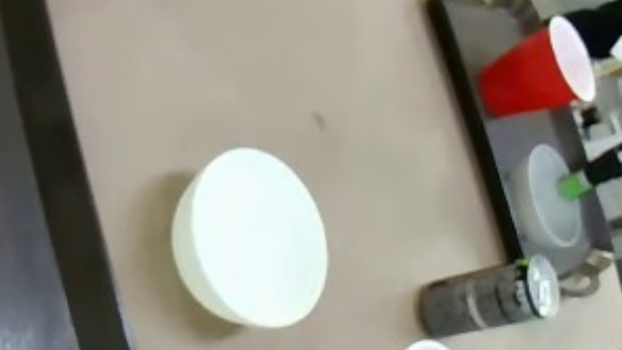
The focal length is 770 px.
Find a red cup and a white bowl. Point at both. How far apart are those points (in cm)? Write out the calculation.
Red cup: at (547, 70), depth ≈ 76.0 cm
White bowl: at (251, 243), depth ≈ 45.9 cm
Difference in the image plane ≈ 34.0 cm
Depth difference = 76.0 − 45.9 = 30.1 cm
Total distance = √(difference in the image plane² + depth difference²) = √(34.0² + 30.1²) = 45.4 cm
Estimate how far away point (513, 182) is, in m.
0.829
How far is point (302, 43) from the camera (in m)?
0.628
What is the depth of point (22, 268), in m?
0.392
